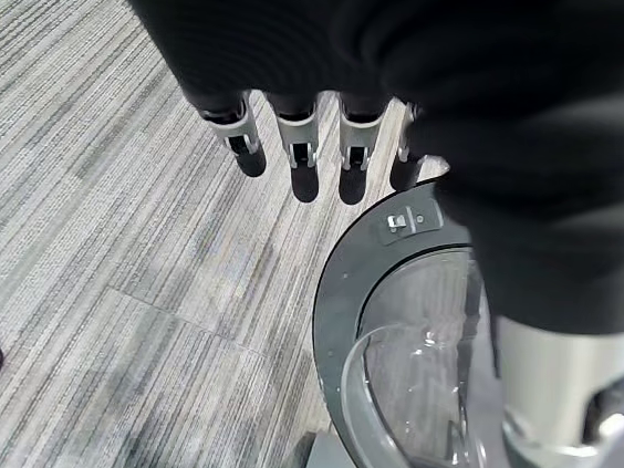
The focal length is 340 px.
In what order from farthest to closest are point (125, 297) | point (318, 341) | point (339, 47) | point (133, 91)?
1. point (133, 91)
2. point (125, 297)
3. point (318, 341)
4. point (339, 47)

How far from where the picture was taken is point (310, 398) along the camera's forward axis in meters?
0.688

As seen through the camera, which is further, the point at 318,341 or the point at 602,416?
the point at 318,341

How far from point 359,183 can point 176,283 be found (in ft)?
1.555

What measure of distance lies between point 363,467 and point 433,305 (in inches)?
8.79

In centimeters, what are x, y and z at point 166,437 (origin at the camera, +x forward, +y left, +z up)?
(50.6, 21.5, -30.2)

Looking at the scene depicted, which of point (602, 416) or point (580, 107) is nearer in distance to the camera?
point (580, 107)

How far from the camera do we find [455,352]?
29.5 cm

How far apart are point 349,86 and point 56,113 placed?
59.5 centimetres

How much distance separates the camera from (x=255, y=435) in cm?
59.0

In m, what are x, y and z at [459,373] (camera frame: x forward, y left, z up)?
(0.292, -0.131, -0.124)

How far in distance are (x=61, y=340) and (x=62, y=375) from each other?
0.148 ft

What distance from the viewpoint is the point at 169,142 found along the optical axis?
24.84 inches

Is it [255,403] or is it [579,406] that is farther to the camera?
[255,403]

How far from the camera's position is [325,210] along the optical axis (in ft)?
2.787

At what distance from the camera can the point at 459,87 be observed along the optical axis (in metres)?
0.056

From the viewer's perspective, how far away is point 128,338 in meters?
0.510

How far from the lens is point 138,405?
0.495 metres

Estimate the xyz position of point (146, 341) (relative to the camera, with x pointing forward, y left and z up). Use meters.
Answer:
(0.522, 0.245, -0.161)

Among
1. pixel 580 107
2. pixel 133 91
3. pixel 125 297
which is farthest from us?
pixel 133 91

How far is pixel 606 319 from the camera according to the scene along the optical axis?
5.8 cm

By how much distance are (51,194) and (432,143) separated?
0.571 m

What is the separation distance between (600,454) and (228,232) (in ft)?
2.049
